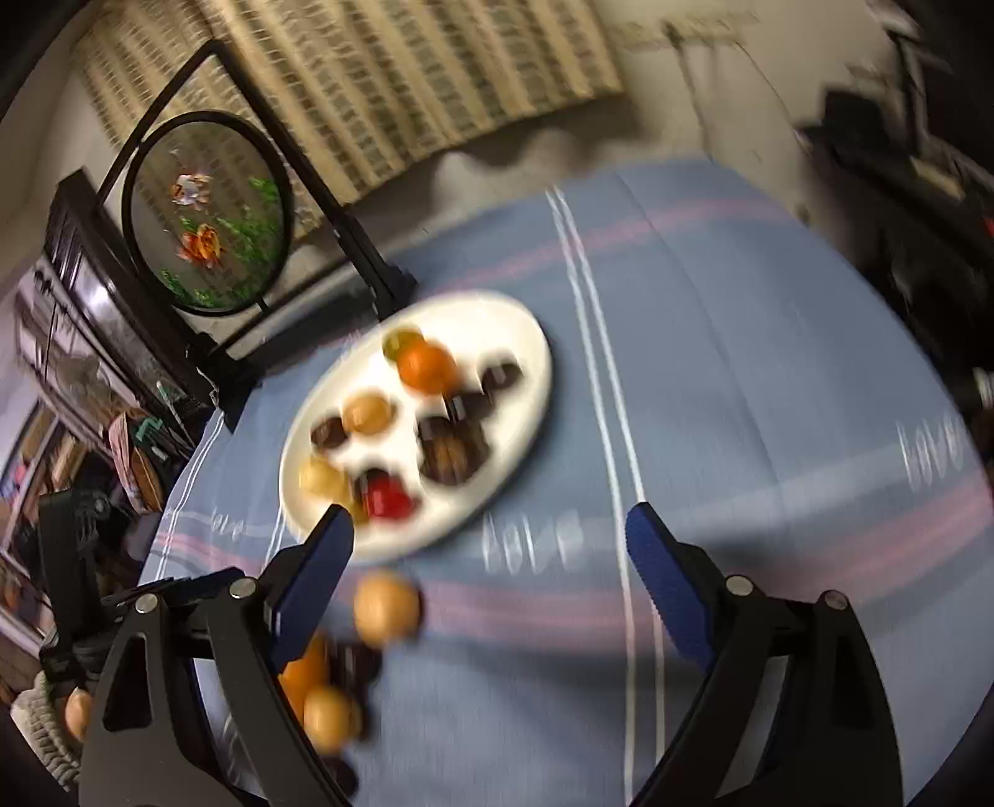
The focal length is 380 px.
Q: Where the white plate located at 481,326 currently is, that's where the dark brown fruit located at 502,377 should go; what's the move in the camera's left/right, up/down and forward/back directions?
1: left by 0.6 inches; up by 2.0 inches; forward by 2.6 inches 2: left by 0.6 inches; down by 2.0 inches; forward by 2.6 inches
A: 1
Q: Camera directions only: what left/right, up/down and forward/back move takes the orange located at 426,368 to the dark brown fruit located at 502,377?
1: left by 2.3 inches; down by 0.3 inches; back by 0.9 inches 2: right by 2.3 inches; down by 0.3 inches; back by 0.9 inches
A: 2
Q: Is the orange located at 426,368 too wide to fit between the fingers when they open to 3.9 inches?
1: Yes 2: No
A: 2
